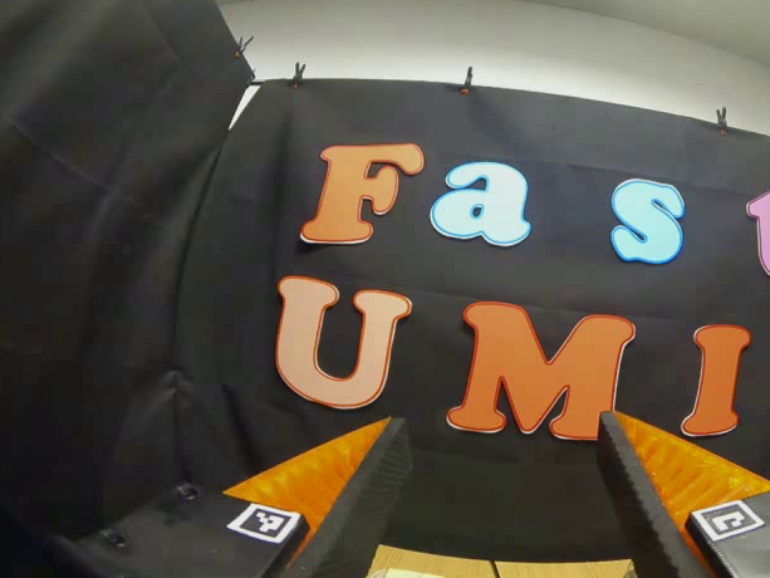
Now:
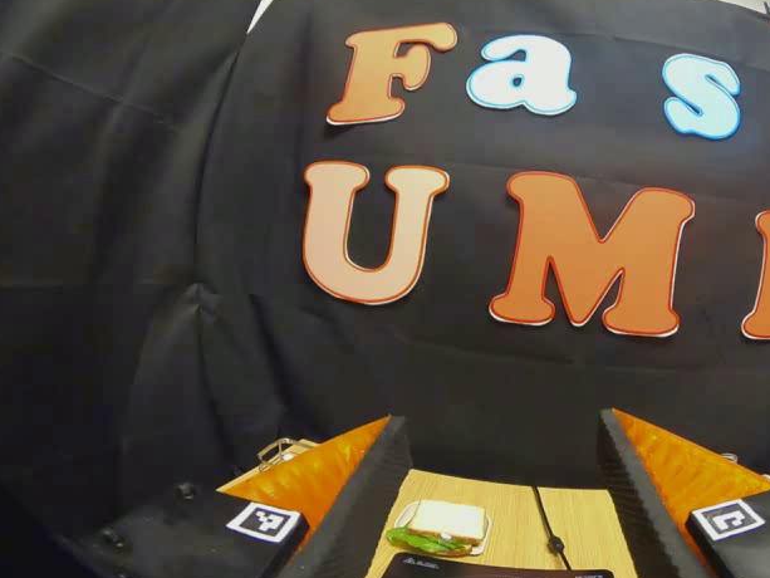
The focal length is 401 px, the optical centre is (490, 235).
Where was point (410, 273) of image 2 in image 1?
[374, 385]
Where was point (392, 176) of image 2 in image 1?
[360, 298]
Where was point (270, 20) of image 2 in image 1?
[252, 116]
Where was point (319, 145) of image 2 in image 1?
[293, 259]
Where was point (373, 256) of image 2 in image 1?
[341, 368]
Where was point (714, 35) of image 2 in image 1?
[664, 156]
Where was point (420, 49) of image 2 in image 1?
[389, 171]
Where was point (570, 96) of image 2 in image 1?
[525, 227]
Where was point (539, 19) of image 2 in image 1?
[501, 143]
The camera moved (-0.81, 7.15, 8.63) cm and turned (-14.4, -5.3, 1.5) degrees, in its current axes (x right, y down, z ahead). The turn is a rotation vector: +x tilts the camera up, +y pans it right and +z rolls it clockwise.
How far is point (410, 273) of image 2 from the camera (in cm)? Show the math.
Same point in image 1: (374, 385)
Lens distortion: too large to triangulate
Estimated depth: about 72.9 cm
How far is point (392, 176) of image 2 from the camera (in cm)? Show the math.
Same point in image 1: (360, 298)
Lens distortion: too large to triangulate
Estimated depth: about 76.1 cm
